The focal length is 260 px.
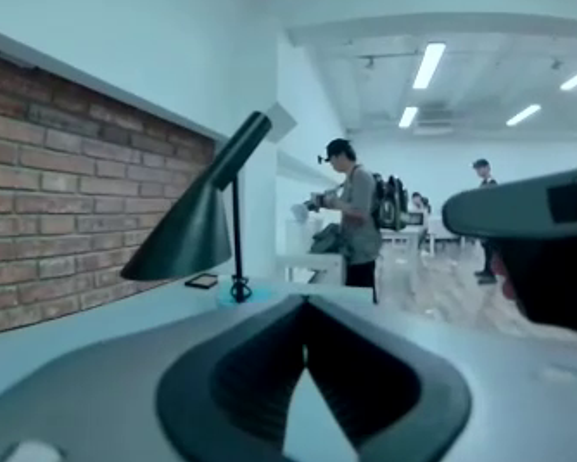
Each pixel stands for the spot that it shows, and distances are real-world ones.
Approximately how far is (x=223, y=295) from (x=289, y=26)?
1418 millimetres

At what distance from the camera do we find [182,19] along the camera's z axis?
72.9cm

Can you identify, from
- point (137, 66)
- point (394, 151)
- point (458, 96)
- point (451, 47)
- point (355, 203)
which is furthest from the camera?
point (394, 151)

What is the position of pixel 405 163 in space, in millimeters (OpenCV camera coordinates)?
(2236, -1224, 4571)

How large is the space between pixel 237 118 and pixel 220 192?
1.005 meters

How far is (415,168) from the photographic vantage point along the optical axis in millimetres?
4527

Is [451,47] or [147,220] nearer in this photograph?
[147,220]

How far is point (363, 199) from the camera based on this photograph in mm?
1527

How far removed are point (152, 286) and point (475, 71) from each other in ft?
14.470

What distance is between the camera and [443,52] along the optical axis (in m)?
2.488

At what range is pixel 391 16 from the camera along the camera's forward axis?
1018mm

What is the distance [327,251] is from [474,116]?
4550 millimetres

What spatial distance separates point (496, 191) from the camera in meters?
0.117

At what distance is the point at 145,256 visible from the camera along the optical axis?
30.0 centimetres

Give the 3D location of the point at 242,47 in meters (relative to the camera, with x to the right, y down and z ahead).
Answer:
(-0.259, -0.971, 1.162)

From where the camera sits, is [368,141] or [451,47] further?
[368,141]

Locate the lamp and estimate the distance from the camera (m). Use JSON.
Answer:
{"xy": [201, 229], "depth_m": 0.336}

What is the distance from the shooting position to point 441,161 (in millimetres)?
4359
